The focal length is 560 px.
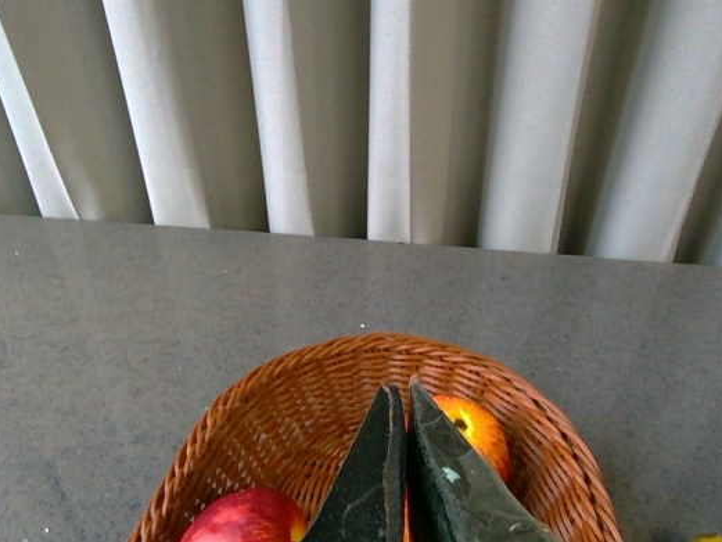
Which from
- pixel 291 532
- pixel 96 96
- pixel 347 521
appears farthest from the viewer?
pixel 96 96

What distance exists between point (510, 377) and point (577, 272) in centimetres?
29.0

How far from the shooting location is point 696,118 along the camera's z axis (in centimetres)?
52.0

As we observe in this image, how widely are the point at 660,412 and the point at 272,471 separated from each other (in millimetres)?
301

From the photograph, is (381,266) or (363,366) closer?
(363,366)

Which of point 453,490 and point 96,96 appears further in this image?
point 96,96

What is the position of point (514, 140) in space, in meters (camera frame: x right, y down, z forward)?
(0.156, -0.132, 0.566)

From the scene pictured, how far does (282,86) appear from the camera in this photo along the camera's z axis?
55.1 cm

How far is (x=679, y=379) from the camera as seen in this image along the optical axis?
0.463 m

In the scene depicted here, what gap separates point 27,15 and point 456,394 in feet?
1.813

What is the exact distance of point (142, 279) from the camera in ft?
1.954

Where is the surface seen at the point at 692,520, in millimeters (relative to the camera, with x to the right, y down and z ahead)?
(212, 160, 352)

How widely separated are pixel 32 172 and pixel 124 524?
51.0cm

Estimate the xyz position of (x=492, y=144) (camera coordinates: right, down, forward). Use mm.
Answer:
(139, -133, 591)

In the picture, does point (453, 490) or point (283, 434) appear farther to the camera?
point (283, 434)

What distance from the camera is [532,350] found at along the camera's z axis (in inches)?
19.50

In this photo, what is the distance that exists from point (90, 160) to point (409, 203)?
15.18 inches

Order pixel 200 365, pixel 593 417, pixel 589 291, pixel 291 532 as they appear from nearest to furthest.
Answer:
pixel 291 532 < pixel 593 417 < pixel 200 365 < pixel 589 291

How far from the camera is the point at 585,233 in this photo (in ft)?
2.104

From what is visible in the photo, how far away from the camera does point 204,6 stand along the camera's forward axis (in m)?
0.548

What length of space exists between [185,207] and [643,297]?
0.523 metres

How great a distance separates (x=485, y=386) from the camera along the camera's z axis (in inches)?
14.61

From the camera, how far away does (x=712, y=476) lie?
15.00 inches
